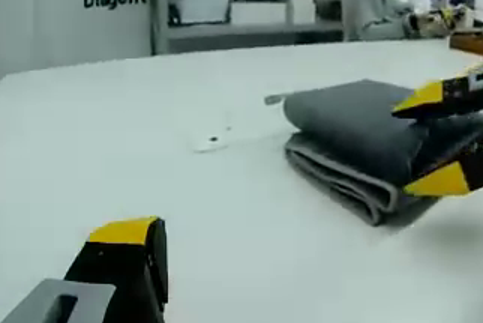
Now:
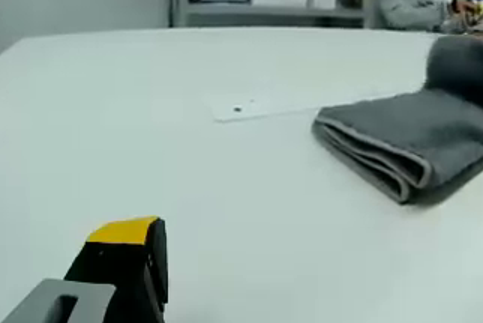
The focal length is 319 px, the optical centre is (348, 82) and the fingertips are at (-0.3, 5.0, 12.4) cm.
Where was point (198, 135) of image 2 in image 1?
[176, 167]
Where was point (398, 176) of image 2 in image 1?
[366, 199]
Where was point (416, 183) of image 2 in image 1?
[383, 205]
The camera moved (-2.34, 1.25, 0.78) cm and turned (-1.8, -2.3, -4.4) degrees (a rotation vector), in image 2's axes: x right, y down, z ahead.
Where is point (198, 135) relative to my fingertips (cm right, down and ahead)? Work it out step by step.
Match in image 1: (176, 167)
Lens distortion: too large to triangulate
Depth ≈ 28.7 cm
Right of the camera ≈ -14.7 cm
Down from the camera ≈ 5.3 cm
Offset = (right, down, depth) - fingertips = (-14.7, 5.3, 28.7) - (-0.3, 5.0, 12.4) = (-14.4, 0.3, 16.3) cm
Would closing now pinch that exact spot? no
